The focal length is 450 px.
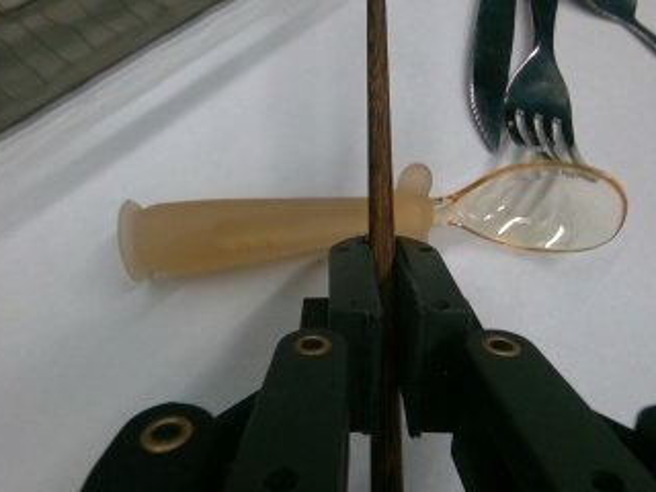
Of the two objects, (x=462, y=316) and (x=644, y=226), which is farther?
(x=644, y=226)

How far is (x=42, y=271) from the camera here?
0.408 feet

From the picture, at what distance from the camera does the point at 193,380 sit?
0.371 ft

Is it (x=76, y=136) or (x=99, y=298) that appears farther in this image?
(x=76, y=136)

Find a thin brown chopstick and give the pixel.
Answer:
(378,124)

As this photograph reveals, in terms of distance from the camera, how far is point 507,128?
0.150m

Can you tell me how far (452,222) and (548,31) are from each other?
0.337ft

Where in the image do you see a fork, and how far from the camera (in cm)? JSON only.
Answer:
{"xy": [536, 93], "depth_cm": 15.6}

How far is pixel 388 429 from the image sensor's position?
3.28 inches

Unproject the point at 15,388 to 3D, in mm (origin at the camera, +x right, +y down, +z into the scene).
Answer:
(-77, 35, 111)

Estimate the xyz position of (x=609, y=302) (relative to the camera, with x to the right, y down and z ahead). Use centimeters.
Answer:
(8.2, 1.6, 12.6)

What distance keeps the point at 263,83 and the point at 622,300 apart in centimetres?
13.5

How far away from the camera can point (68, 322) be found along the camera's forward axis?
0.389ft

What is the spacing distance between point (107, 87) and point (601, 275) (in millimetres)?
172

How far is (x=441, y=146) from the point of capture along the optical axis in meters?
0.149

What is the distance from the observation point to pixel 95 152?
14.3 centimetres

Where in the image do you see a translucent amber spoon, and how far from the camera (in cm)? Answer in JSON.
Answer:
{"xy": [265, 234], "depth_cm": 11.5}

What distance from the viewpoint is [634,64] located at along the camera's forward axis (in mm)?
170

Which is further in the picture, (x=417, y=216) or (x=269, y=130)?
(x=269, y=130)

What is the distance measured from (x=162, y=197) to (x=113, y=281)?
29 millimetres
